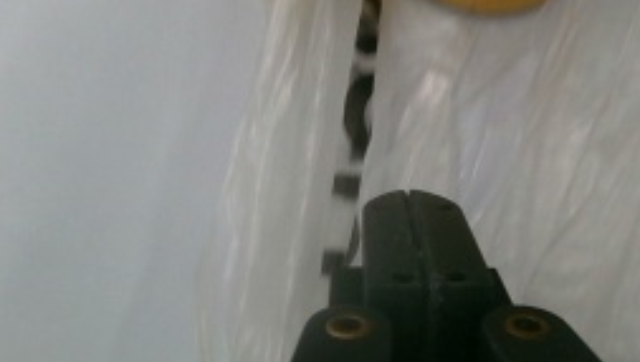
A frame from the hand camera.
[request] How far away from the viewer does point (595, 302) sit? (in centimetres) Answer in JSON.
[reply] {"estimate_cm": 14}
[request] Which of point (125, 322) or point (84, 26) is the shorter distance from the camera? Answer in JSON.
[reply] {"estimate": "point (125, 322)"}
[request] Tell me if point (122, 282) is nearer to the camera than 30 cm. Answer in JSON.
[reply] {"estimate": true}
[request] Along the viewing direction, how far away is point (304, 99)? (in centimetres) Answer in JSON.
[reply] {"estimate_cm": 16}
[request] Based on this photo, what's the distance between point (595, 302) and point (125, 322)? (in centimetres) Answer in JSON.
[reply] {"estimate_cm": 13}
